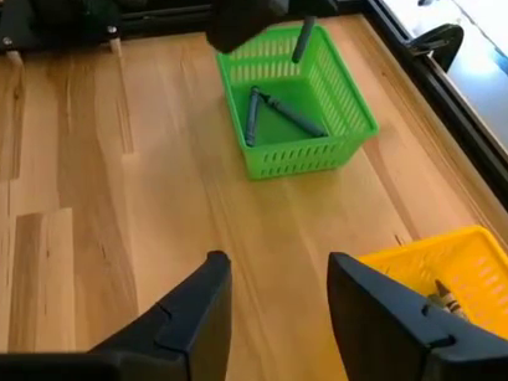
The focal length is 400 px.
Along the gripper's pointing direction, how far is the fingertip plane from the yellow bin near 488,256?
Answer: 0.143 m forward.
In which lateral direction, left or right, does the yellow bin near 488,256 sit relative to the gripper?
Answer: Looks like right.
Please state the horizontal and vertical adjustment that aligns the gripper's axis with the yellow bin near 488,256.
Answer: You'd move 0.151 m right and 0.074 m down.
